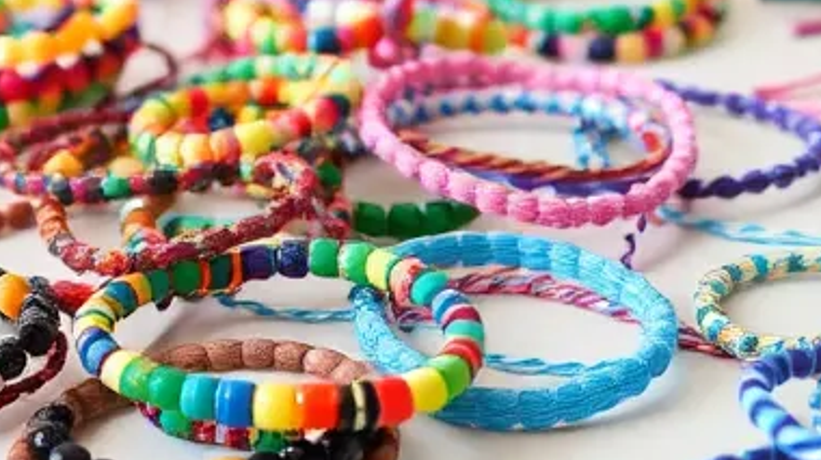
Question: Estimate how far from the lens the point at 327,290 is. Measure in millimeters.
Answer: 525 mm

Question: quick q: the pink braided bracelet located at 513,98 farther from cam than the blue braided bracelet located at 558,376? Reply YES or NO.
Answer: YES

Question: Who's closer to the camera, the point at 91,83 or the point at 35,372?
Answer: the point at 35,372

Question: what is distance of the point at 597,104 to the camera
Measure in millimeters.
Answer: 582 mm

